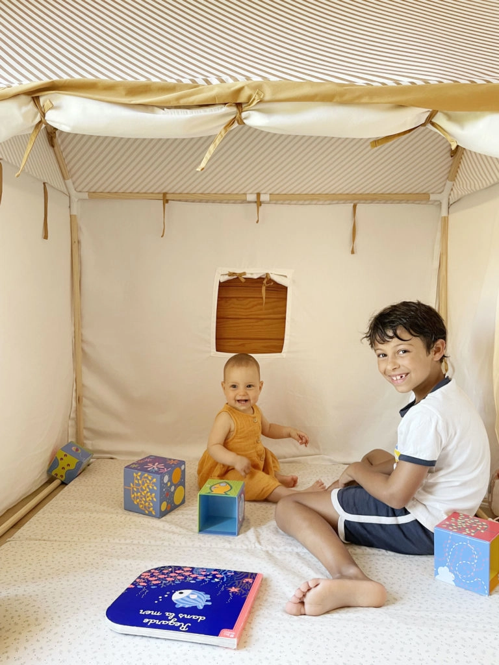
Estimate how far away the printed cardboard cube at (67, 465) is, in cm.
237.1
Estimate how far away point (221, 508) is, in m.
1.937
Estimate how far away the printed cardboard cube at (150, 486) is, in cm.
202.5
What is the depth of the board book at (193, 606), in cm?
139.4
